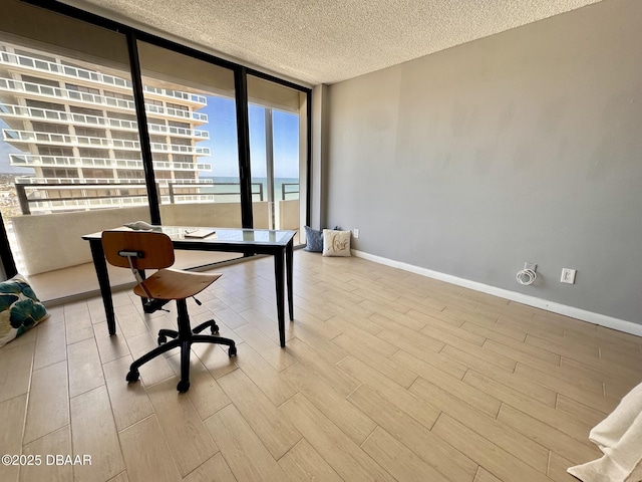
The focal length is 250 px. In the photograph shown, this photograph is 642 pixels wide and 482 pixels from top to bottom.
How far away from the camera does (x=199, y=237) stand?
1735 millimetres

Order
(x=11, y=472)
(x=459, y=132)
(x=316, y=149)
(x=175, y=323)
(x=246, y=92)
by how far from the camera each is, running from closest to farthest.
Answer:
(x=11, y=472) → (x=175, y=323) → (x=459, y=132) → (x=246, y=92) → (x=316, y=149)

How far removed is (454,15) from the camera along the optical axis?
2.03 metres

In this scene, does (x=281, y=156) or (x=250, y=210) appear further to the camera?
(x=281, y=156)

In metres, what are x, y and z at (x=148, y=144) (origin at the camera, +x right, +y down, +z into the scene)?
(-1.70, -0.95, 2.51)

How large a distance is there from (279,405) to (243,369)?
0.36 metres

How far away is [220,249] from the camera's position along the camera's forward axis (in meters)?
1.67

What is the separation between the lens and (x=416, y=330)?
201 cm

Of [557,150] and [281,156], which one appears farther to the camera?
[281,156]

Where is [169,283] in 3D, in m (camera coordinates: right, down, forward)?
(-0.92, 0.26, 1.53)

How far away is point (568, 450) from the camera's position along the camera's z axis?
3.73ft

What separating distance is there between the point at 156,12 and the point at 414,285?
347 cm

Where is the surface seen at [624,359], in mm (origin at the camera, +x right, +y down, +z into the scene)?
(2059, 807, 1729)

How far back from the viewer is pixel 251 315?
2.16 m

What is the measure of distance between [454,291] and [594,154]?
1.59 meters

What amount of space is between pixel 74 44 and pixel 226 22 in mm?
1252

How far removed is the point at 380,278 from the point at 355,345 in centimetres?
134

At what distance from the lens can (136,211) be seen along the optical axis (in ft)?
8.79

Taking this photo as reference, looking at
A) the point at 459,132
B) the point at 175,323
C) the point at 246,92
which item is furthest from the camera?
the point at 246,92

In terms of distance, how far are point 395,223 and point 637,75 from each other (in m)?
2.19

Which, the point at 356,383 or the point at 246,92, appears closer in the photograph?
the point at 356,383

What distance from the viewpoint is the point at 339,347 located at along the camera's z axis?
178 cm

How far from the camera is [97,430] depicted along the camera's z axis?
1.17 m
